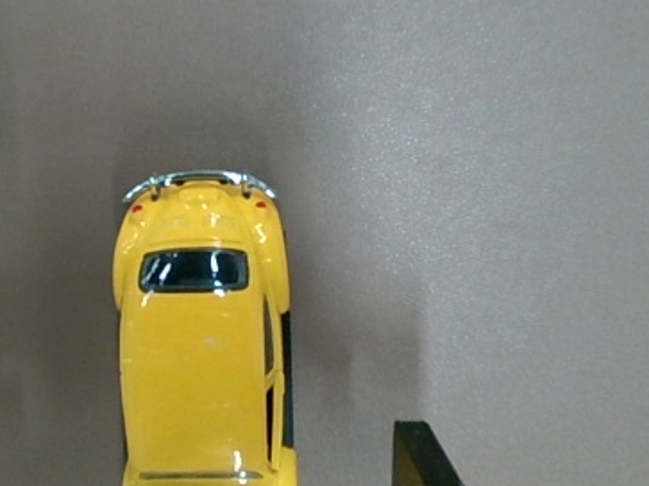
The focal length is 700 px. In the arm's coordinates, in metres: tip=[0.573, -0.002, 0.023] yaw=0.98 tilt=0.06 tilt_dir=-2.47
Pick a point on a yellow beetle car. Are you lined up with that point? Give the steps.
Yellow beetle car: at (199, 254)
Spot straight below the gripper: (191, 432)
Error right in the image ≈ 0.002 m
Error up in the image ≈ 0.041 m
Image right, in the arm's axes = (cos(yaw), sin(yaw)) = (cos(0.98), sin(0.98)) = (0.557, 0.830)
Image up, in the arm's axes = (-sin(yaw), cos(yaw)) = (-0.830, 0.557)
Move = error right × image right + error up × image up = 0.002 × (0.557, 0.830) + 0.041 × (-0.830, 0.557) = (-0.033, 0.024) m
Target = tip + move = (0.573, -0.002) + (-0.033, 0.024) = (0.540, 0.022) m
Length of the move = √((-0.033)² + 0.024²) = 0.041 m
Lined up (within 0.02 m)? 0.041 ≥ 0.02, so no
